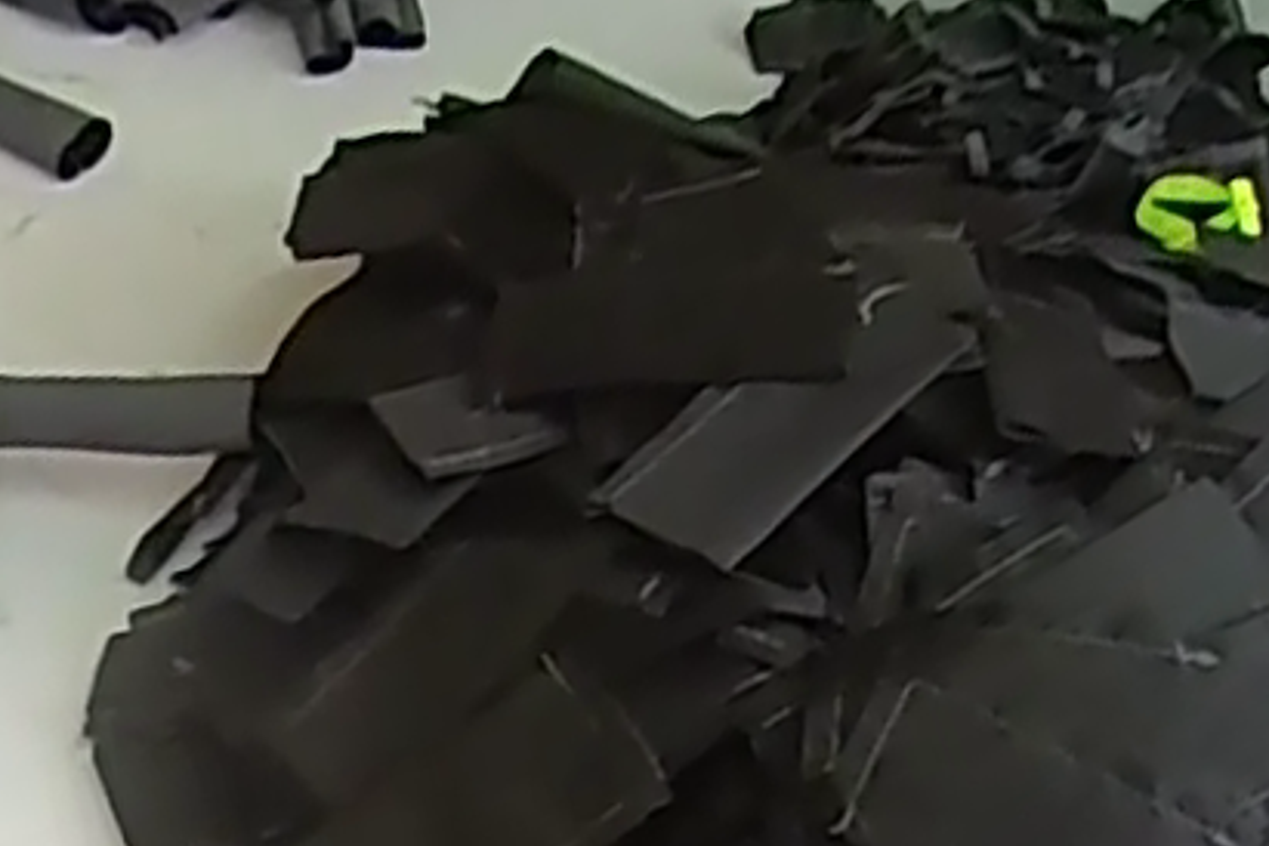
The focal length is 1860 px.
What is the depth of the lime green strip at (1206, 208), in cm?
78.8
